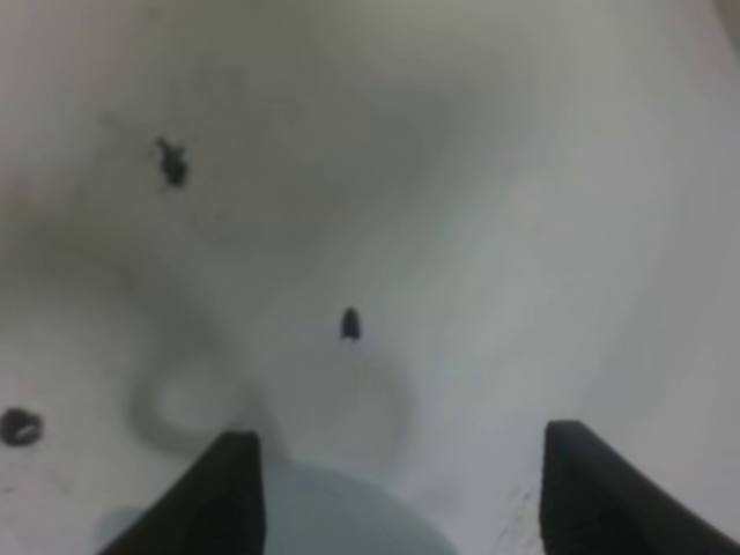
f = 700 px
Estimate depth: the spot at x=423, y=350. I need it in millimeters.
238
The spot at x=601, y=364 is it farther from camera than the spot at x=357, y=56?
yes
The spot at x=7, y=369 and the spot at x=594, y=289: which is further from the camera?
spot at x=594, y=289
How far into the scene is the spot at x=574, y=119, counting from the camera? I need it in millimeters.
264
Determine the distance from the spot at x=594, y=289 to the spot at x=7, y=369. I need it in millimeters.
222
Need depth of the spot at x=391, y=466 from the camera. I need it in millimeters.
241
